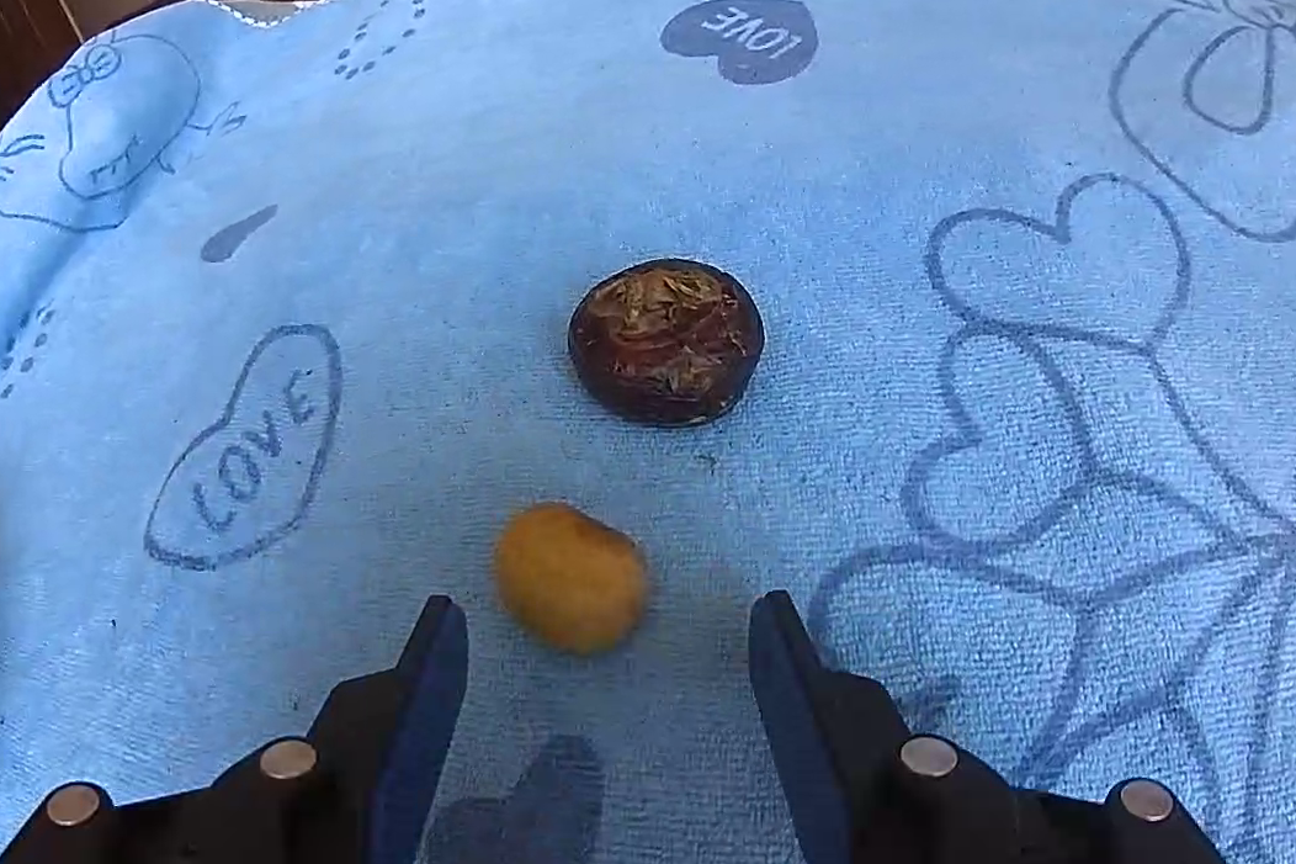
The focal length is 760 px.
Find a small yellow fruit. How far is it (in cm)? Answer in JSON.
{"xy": [573, 577], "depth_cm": 12.6}
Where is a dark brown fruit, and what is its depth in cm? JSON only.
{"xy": [668, 343], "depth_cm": 15.4}
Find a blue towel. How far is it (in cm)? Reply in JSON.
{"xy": [862, 162], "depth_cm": 20.0}
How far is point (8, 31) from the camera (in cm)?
346.4
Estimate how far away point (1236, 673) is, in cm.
9.5
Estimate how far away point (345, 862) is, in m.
0.064
